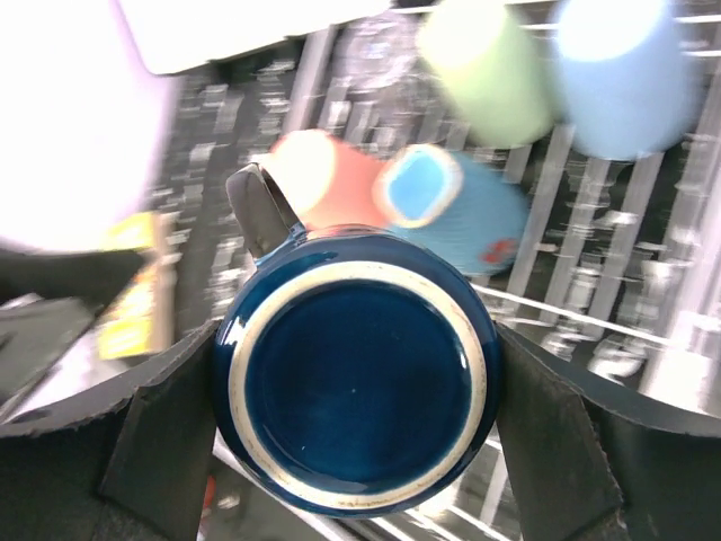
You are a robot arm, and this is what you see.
the dark navy mug at x=359, y=383 camera range:
120 mm
proximity winner point x=686, y=523 vs point x=101, y=111:
point x=686, y=523
distance camera to point x=49, y=29:
574 mm
greater camera distance (point x=400, y=177, point x=179, y=111):
point x=179, y=111
true distance the dark navy mug at x=359, y=383 to point x=400, y=177:
192 mm
